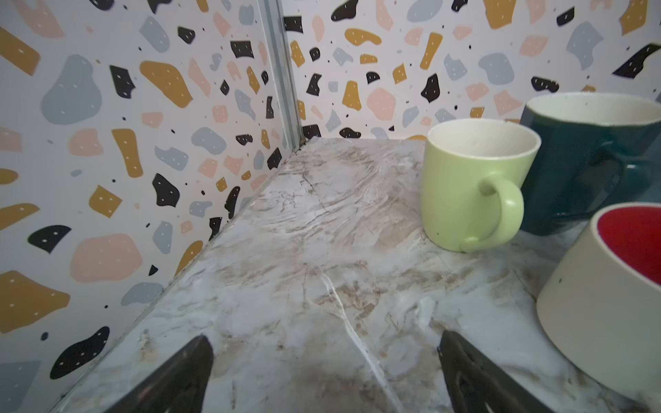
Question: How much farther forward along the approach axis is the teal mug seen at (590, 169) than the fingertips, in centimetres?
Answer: 11 centimetres in the pointing direction.

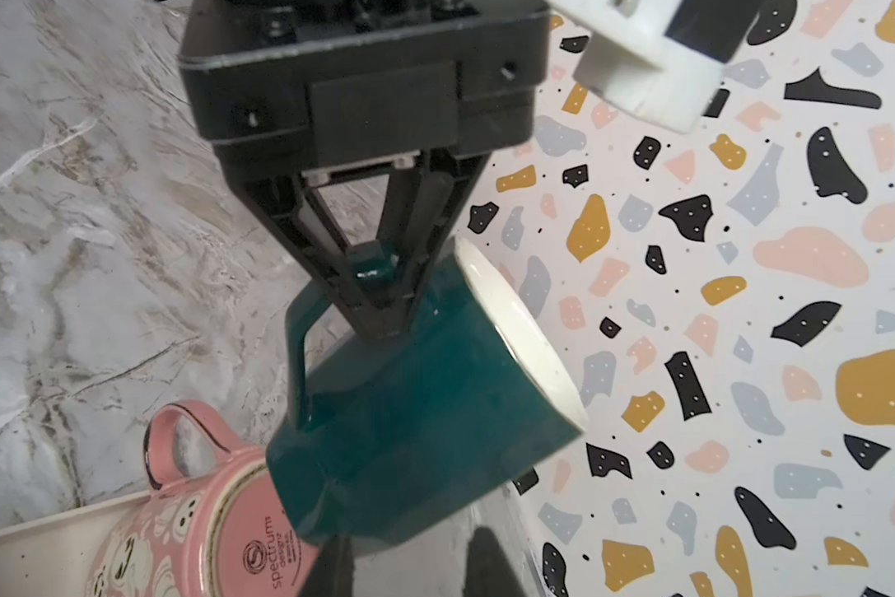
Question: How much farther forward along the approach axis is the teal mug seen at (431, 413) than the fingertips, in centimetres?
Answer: 8 centimetres in the pointing direction.

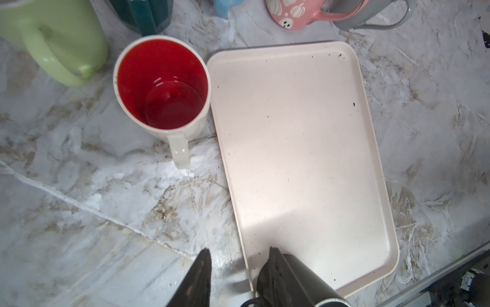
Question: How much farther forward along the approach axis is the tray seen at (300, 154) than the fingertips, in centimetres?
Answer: 19 centimetres in the pointing direction.

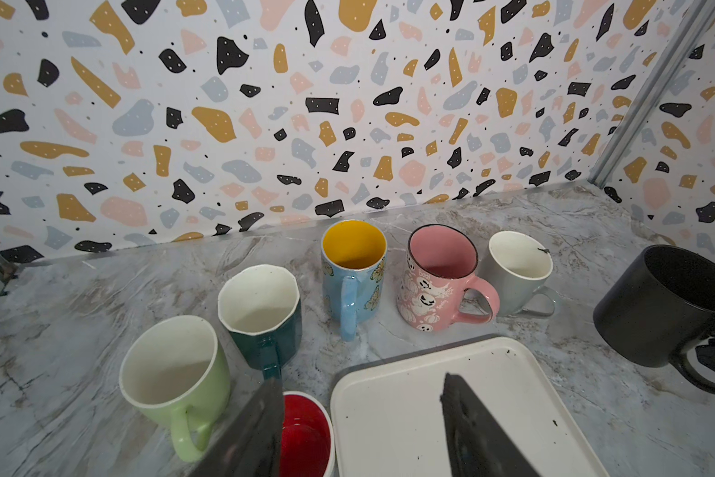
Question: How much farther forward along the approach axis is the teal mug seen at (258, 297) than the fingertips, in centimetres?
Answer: 23 centimetres in the pointing direction.

